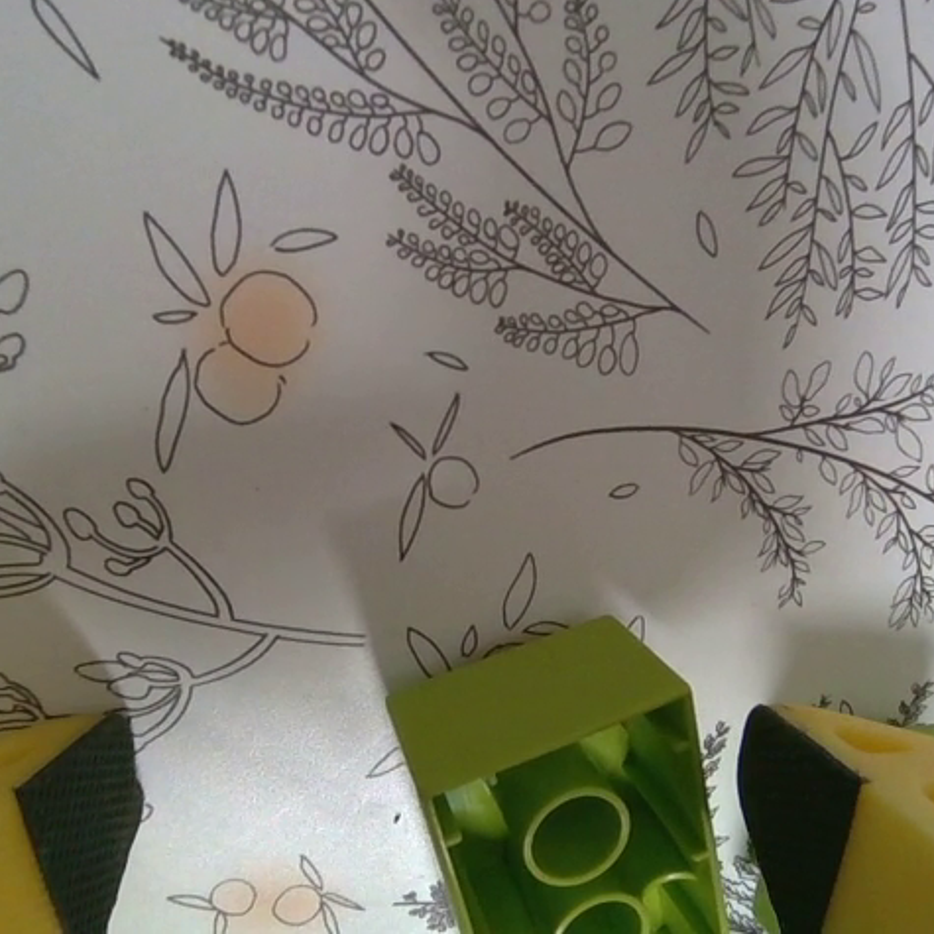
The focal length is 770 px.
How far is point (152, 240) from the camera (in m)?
0.08
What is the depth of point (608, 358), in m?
0.10
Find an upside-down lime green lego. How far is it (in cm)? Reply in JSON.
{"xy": [565, 779], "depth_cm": 8.7}
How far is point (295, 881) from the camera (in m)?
0.10
